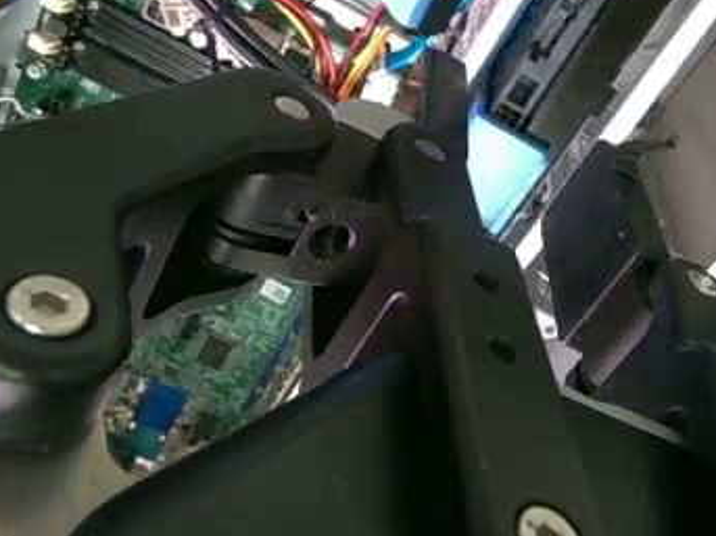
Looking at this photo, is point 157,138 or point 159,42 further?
point 159,42

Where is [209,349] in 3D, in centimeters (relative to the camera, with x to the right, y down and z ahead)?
(-7.6, 4.1, 44.3)

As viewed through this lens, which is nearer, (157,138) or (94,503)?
(94,503)

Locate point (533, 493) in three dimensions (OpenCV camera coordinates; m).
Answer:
(0.014, 0.018, 0.068)

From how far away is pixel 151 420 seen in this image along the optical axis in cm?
46.6

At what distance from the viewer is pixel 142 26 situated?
1.119 ft

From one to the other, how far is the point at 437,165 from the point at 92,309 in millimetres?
56

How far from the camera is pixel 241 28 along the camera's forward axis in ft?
0.91

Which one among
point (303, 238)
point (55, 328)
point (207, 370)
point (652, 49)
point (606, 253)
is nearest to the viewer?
point (55, 328)

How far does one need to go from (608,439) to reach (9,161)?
6.6cm

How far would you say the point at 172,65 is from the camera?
0.35 m

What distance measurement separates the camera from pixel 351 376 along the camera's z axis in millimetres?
82

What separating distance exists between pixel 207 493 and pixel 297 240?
0.05 m

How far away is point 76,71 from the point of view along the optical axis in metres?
0.36

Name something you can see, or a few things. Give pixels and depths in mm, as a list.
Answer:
- disk (585, 15): 182 mm

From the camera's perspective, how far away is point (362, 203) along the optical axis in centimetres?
11.1

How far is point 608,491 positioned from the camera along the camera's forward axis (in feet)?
0.27

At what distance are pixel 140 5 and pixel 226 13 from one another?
0.09 m
